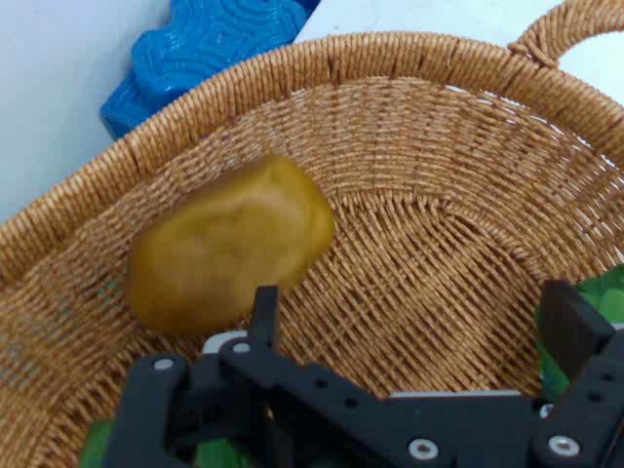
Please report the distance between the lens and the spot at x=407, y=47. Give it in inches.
10.2 in.
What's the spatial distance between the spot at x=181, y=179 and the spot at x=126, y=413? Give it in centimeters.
16.1 cm.
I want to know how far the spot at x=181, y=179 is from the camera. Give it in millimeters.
259 mm.
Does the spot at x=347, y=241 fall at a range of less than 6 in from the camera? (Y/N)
N.
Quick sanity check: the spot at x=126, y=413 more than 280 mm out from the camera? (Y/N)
N.
